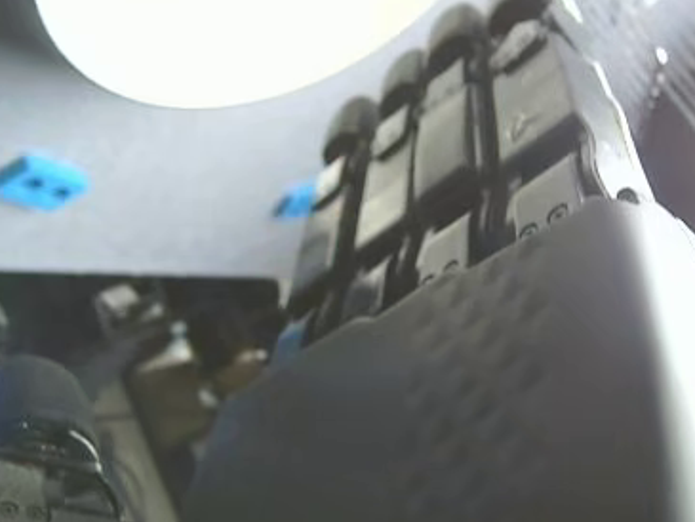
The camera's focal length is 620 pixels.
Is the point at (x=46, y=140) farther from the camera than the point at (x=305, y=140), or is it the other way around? For the point at (x=46, y=140) versus the point at (x=305, y=140), the deeper object is the point at (x=305, y=140).
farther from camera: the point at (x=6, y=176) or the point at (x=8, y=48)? Comparing the point at (x=8, y=48) and the point at (x=6, y=176), the more distant object is the point at (x=6, y=176).
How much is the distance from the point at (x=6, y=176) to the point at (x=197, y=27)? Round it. The distance of the point at (x=6, y=176) from the point at (x=197, y=27) is about 0.12 m.
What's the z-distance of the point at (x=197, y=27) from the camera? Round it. The depth at the point at (x=197, y=27) is 0.27 m.
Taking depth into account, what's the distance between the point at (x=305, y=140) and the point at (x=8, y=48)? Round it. Between the point at (x=305, y=140) and the point at (x=8, y=48), the distance is 0.22 m.
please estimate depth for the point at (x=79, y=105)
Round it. Relative to the camera, the point at (x=79, y=105) sits at a depth of 0.28 m.
